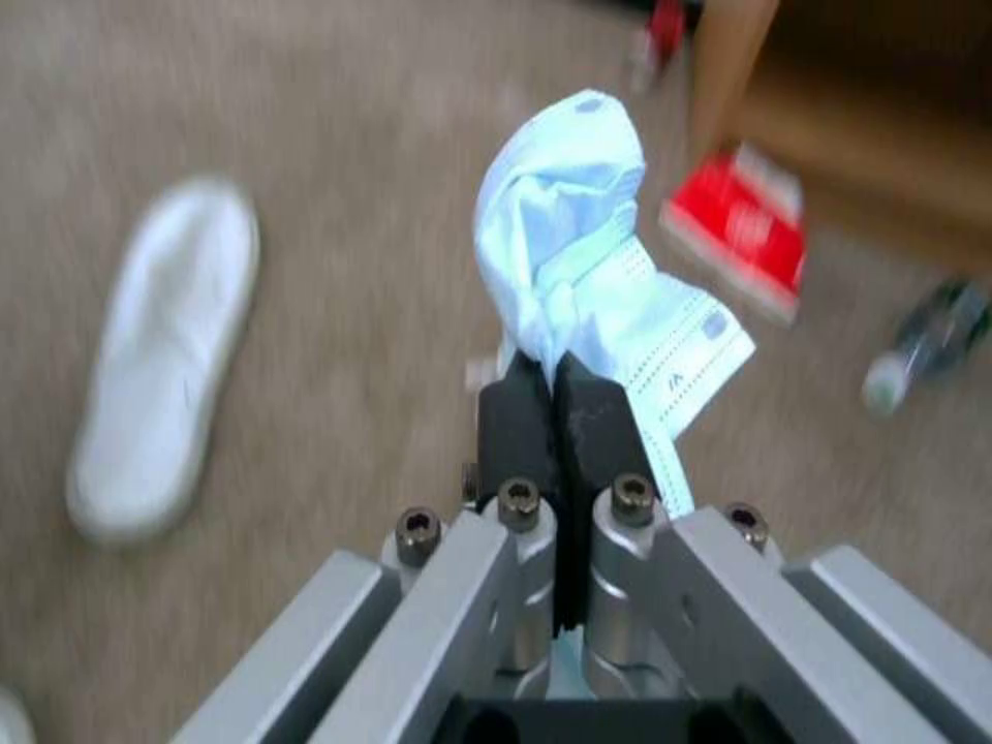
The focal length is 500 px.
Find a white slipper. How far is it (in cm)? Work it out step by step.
Location: (181, 301)
Endpoints: (101, 342), (221, 378)
Span in pixels = sqrt((221 - 101)^2 + (378 - 342)^2) = 125 px
Actual span ≈ 9.8 cm
Distance from the camera = focal length * actual span / span in pixels = 500 * 9.8 / 125 = 39.2 cm
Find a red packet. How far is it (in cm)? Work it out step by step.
Location: (735, 213)
Endpoints: (720, 272), (794, 176)
Span in pixels = sqrt((794 - 720)^2 + (272 - 176)^2) = 121 px
Actual span ≈ 14.6 cm
Distance from the camera = focal length * actual span / span in pixels = 500 * 14.6 / 121 = 60.3 cm
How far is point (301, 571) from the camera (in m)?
0.377
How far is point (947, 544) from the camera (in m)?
0.473
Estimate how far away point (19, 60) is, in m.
0.593
